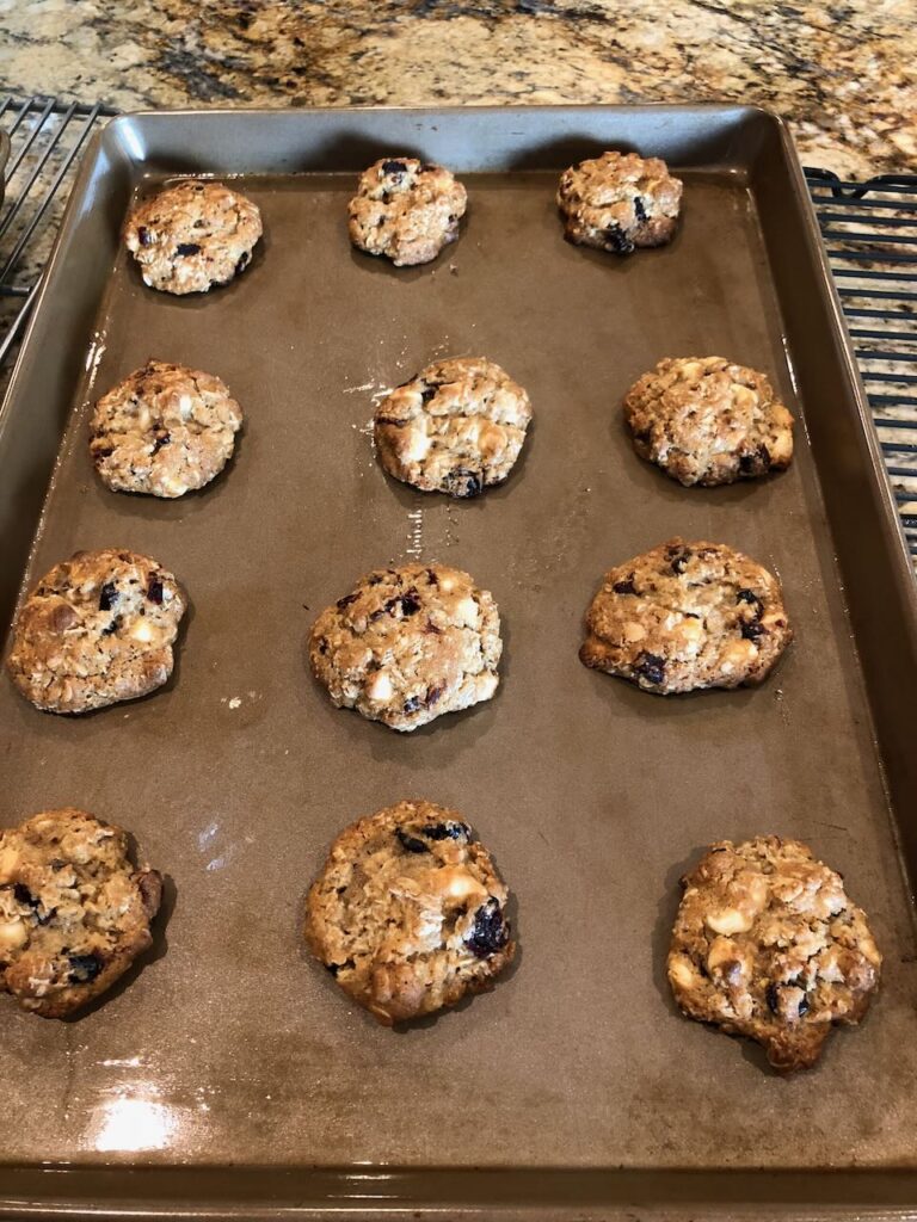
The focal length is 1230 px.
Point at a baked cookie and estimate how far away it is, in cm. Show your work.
Pixel: (771, 949)
Endpoints: (713, 846), (823, 1041)
Size in the image = √((823 - 713)² + (1041 - 846)²) = 224 px
Physical size ≈ 6.7 cm
Distance from the camera = focal length × physical size / size in the image = 1230 × 6.7 / 224 = 36.8 cm
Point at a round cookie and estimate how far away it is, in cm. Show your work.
Pixel: (410, 912)
Endpoints: (398, 804), (419, 1014)
Size in the image = √((419 - 398)² + (1014 - 804)²) = 211 px
Physical size ≈ 6.5 cm
Distance from the camera = focal length × physical size / size in the image = 1230 × 6.5 / 211 = 37.9 cm
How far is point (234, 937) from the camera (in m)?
0.385
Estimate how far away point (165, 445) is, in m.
0.458
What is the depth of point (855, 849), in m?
0.394
